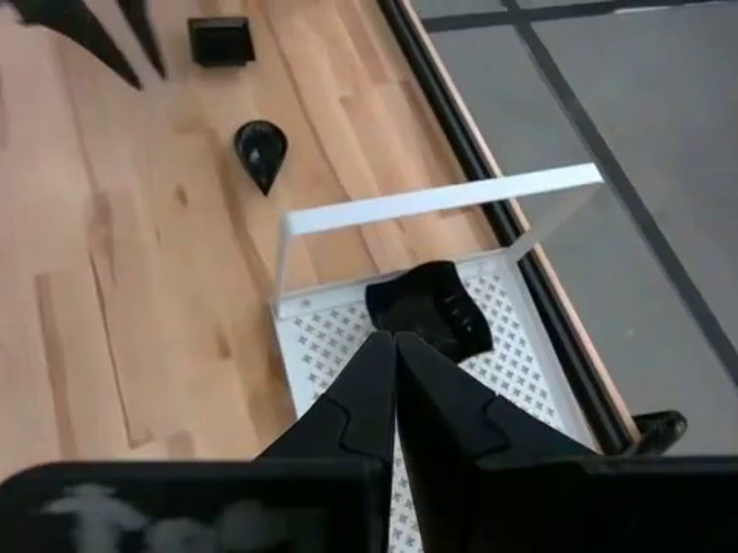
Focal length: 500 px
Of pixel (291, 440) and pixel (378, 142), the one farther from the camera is pixel (378, 142).
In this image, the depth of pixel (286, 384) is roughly 40.0 cm.
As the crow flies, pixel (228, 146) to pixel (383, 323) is 22.5 cm.
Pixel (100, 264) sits 40.6 cm from the camera.
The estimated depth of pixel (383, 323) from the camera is 42.7 cm.
